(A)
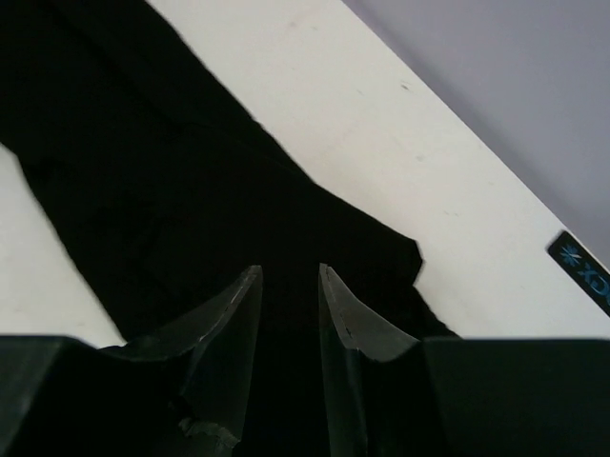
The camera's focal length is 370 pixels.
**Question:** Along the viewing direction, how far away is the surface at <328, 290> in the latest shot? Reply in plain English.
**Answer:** The image puts the surface at <328, 290> in the latest shot at a depth of 11.5 cm.

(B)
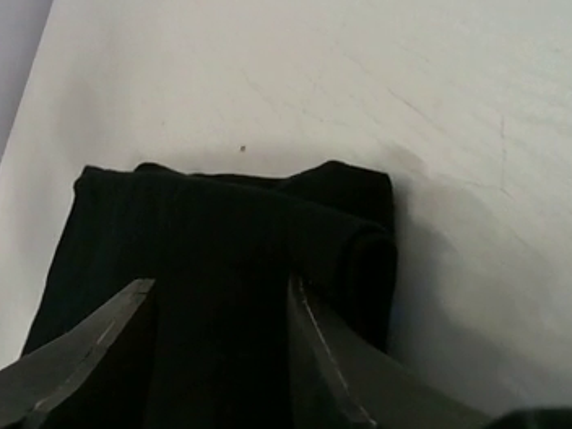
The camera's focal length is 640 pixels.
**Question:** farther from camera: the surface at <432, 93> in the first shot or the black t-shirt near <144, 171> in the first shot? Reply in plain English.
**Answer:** Between the surface at <432, 93> in the first shot and the black t-shirt near <144, 171> in the first shot, the more distant from the lens is the surface at <432, 93> in the first shot.

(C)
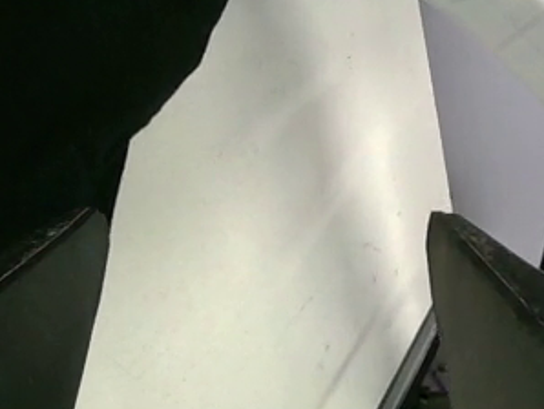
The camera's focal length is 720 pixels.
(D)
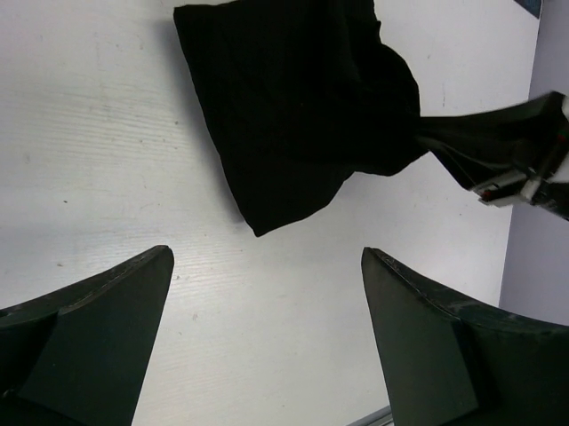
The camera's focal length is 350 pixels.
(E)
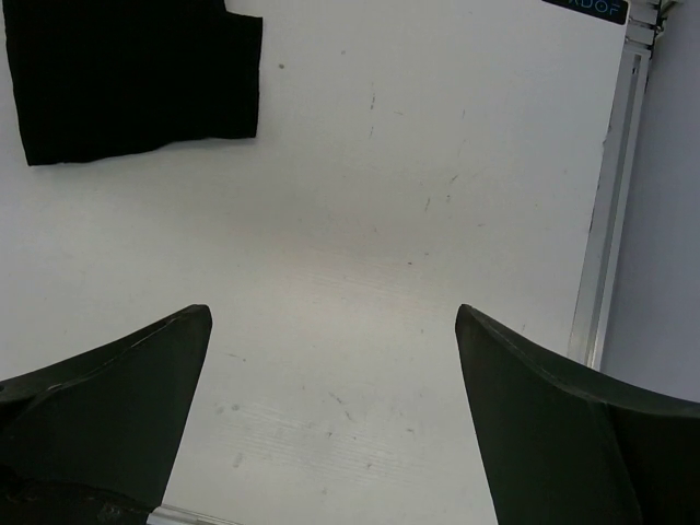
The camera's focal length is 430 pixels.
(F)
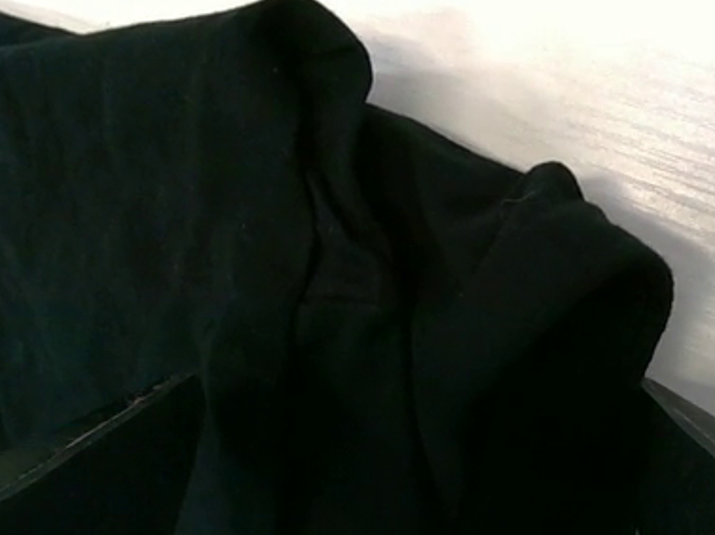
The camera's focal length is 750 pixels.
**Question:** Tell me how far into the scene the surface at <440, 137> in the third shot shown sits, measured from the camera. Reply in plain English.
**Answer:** The depth of the surface at <440, 137> in the third shot shown is 87.5 cm.

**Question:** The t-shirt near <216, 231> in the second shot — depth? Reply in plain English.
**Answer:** The camera sees the t-shirt near <216, 231> in the second shot at a depth of 19.9 cm.

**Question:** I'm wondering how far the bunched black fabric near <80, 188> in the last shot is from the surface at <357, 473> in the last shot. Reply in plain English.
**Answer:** The actual distance between the surface at <357, 473> in the last shot and the bunched black fabric near <80, 188> in the last shot is close to 8.7 cm.

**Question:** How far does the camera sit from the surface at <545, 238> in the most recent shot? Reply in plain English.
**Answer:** The z-distance from the camera to the surface at <545, 238> in the most recent shot is 11.8 cm.

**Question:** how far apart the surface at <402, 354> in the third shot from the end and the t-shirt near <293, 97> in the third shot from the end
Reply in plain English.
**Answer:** Taking depth into account, the surface at <402, 354> in the third shot from the end and the t-shirt near <293, 97> in the third shot from the end are 27.8 cm apart.

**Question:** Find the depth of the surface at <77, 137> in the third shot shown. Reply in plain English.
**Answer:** Seen from the camera, the surface at <77, 137> in the third shot shown lies at a depth of 31.3 cm.

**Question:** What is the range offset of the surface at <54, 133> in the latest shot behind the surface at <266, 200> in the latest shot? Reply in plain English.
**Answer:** The distance from the camera to the surface at <54, 133> in the latest shot minus the distance to the surface at <266, 200> in the latest shot comes out to 3.3 cm.

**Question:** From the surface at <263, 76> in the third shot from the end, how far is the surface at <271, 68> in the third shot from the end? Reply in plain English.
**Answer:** A straight line from the surface at <263, 76> in the third shot from the end to the surface at <271, 68> in the third shot from the end would be 1.1 cm long.

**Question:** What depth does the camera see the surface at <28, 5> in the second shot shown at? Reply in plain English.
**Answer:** The image puts the surface at <28, 5> in the second shot shown at a depth of 66.8 cm.

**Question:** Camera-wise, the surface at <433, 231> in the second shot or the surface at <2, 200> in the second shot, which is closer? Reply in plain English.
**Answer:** Looking at the surface at <433, 231> in the second shot and the surface at <2, 200> in the second shot, what sits nearer the lens is the surface at <433, 231> in the second shot.

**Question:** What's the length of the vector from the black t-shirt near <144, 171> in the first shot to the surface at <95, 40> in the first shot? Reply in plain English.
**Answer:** Measured in 3D, the distance from the black t-shirt near <144, 171> in the first shot to the surface at <95, 40> in the first shot is 14.5 cm.

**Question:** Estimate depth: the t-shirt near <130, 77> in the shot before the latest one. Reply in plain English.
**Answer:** The t-shirt near <130, 77> in the shot before the latest one has a depth from the camera of 45.2 cm.

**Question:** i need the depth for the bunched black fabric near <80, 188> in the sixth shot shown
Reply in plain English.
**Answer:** Along the camera's viewing axis, the bunched black fabric near <80, 188> in the sixth shot shown is 16.8 cm out.

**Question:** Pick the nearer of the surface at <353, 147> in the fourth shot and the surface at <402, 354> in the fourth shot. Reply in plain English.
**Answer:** The surface at <353, 147> in the fourth shot and the surface at <402, 354> in the fourth shot differ in depth, and the closer of them is the surface at <402, 354> in the fourth shot.

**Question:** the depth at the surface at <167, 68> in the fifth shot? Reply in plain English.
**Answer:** By my estimate, the surface at <167, 68> in the fifth shot is 45.6 cm from the camera.

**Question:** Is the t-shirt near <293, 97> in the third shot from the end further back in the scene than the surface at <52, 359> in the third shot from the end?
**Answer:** yes

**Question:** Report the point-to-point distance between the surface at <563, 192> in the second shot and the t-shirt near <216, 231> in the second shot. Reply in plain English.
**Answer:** Taking depth into account, the surface at <563, 192> in the second shot and the t-shirt near <216, 231> in the second shot are 10.5 cm apart.

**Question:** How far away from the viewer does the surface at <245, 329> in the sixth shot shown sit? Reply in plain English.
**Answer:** The estimated depth of the surface at <245, 329> in the sixth shot shown from the camera is 14.1 cm.

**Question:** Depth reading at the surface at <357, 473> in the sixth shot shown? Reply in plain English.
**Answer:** Measured from the camera, the surface at <357, 473> in the sixth shot shown is 13.6 cm away.

